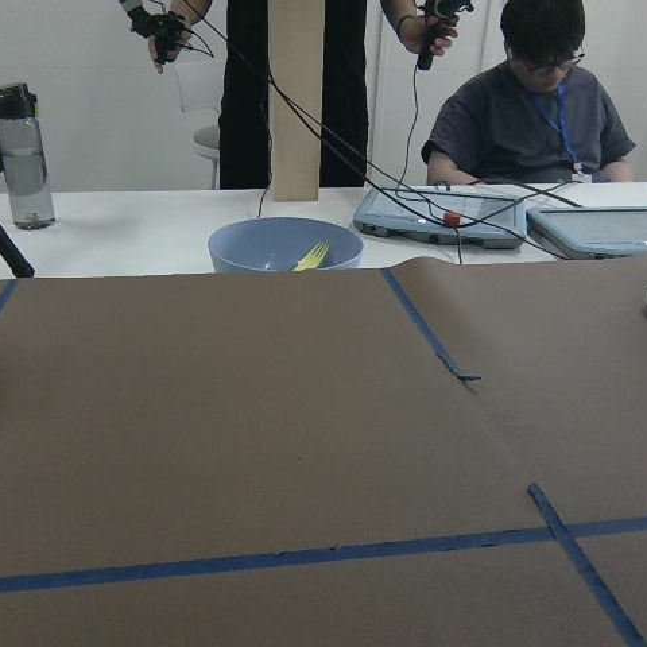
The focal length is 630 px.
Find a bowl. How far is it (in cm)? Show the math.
Pixel: (263, 243)
Endpoints: (208, 244), (361, 244)
Apparent size = 361 - 208 = 153 px
Actual size ≈ 19.4 cm
Distance from the camera = focal length × actual size / apparent size = 630 × 19.4 / 153 = 79.9 cm
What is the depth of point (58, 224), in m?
1.101
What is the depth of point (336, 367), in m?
0.520
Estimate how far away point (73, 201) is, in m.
1.216
